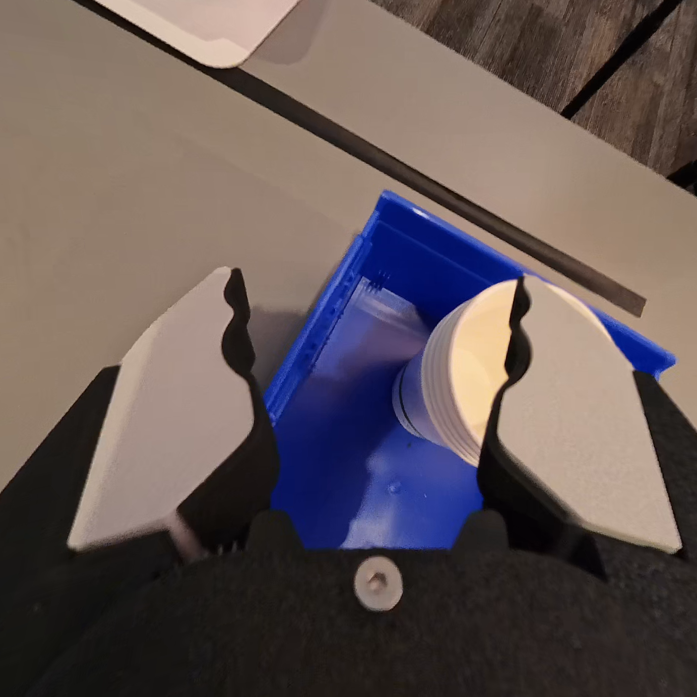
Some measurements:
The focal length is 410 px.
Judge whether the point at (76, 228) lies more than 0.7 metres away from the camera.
nope
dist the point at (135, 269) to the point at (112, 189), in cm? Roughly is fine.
7 centimetres
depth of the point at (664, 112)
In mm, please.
1418 millimetres
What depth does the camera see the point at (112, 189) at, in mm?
306 millimetres
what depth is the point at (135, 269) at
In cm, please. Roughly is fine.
30 centimetres
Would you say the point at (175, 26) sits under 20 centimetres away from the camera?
nope
